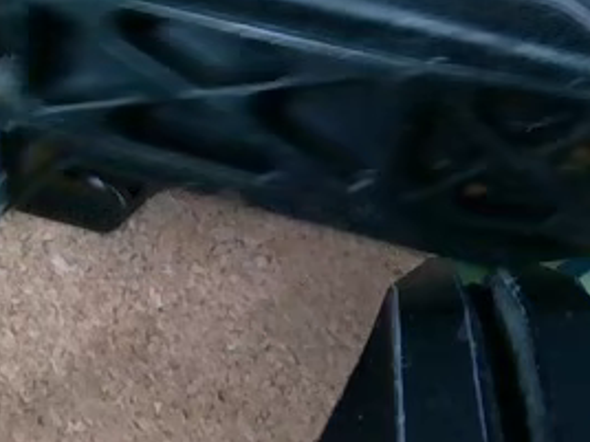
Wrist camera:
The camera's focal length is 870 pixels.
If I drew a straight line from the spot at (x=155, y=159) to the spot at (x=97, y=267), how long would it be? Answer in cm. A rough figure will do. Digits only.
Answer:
8
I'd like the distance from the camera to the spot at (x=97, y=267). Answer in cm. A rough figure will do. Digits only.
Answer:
17
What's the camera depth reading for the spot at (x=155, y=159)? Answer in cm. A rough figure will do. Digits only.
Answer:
10
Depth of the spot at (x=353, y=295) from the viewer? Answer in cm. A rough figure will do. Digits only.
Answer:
17
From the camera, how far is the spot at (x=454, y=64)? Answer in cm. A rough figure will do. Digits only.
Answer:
8
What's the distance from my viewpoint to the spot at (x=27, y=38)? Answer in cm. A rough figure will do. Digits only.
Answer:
10
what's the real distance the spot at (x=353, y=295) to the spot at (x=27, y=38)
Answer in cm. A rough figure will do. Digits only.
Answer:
9
